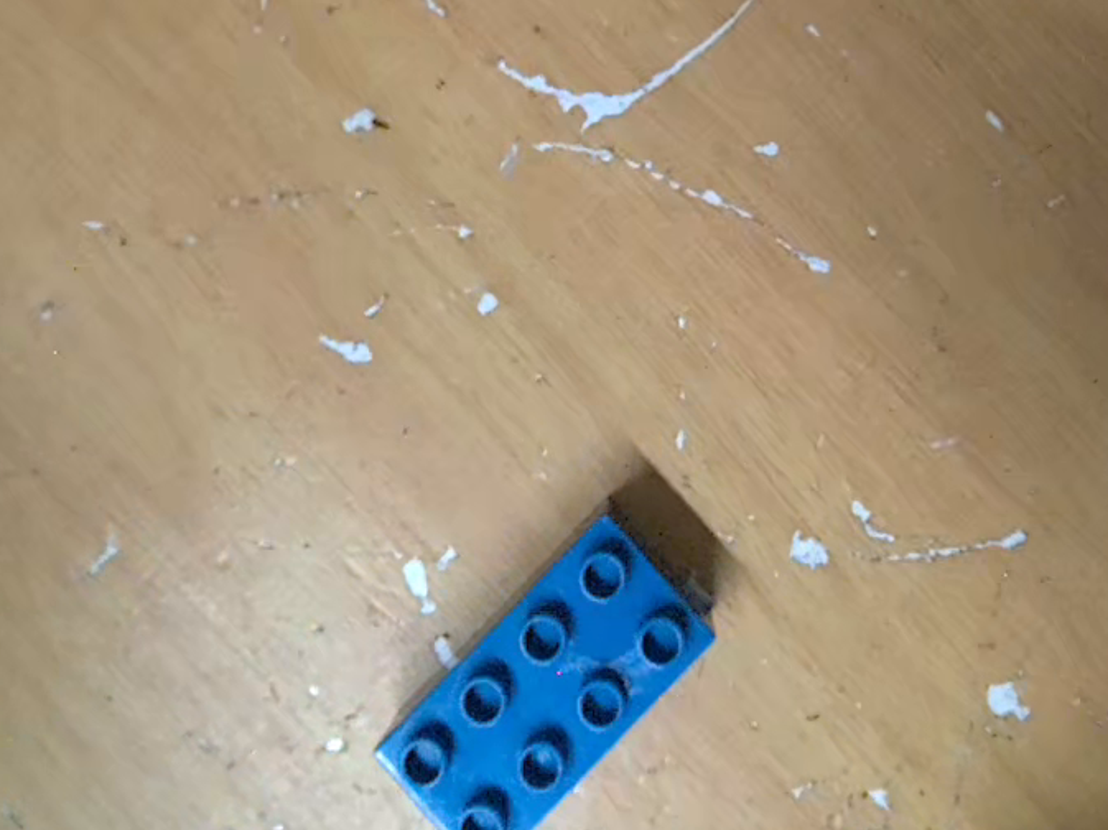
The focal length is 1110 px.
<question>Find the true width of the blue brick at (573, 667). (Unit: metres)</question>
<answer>0.031</answer>
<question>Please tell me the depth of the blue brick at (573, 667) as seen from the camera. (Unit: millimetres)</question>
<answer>214</answer>
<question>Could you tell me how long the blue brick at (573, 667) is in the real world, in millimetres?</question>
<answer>62</answer>
